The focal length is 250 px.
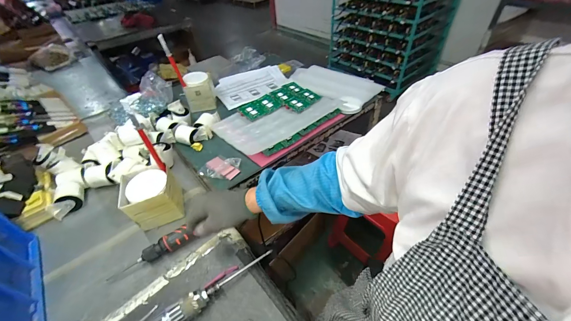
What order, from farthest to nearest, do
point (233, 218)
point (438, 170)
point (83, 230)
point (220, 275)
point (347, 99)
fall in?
point (347, 99)
point (83, 230)
point (220, 275)
point (233, 218)
point (438, 170)

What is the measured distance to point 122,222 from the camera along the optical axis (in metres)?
0.634

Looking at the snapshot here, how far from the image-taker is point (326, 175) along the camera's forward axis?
404 millimetres

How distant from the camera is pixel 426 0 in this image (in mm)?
2066

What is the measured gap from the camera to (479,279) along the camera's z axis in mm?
165

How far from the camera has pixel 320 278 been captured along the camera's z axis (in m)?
1.183

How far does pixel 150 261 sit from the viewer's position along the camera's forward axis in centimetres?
54.1

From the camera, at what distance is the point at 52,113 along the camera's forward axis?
1041mm

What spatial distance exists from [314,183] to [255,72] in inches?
38.20

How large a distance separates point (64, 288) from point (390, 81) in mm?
2517

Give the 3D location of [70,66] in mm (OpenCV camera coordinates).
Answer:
(-1457, -638, 1671)

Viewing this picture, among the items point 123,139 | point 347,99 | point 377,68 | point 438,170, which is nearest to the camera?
point 438,170

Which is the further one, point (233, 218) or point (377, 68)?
point (377, 68)

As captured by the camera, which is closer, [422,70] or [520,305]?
[520,305]

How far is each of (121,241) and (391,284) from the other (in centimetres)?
63.4

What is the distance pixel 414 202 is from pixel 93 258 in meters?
0.697

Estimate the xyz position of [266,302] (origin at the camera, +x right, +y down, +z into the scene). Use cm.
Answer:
(-3.7, 27.1, 47.0)

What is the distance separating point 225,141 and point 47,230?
0.516 m

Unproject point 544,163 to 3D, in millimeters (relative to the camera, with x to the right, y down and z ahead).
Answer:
(154, 2, 147)

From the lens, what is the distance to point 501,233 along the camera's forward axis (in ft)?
0.528

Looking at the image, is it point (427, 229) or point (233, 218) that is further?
point (233, 218)

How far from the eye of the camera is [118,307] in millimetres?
492

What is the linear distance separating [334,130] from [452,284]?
73.8cm
